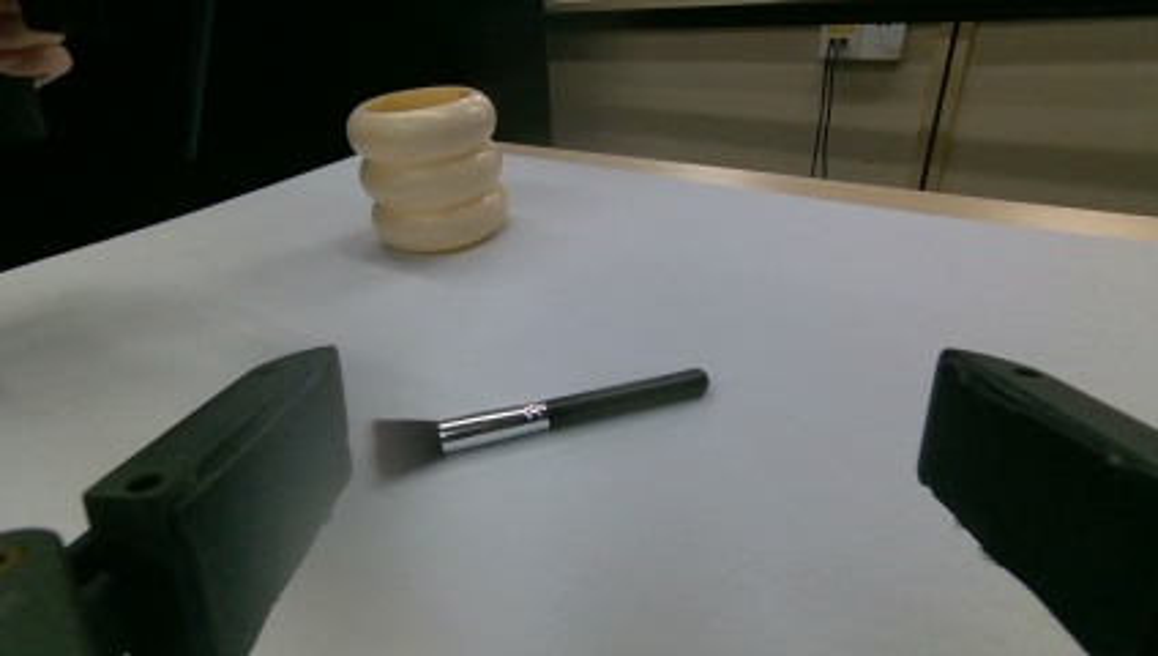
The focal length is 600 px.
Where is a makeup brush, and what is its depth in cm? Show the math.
Pixel: (416, 441)
Edges: (379, 448), (699, 394)
Apparent size = √((699 - 379)² + (448 - 394)²) = 325 px
True size ≈ 14.0 cm
Depth = focal length × true size / apparent size = 600 × 14.0 / 325 = 25.8 cm
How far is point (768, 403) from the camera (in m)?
0.255
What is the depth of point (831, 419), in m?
0.243
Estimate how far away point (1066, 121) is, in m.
1.196
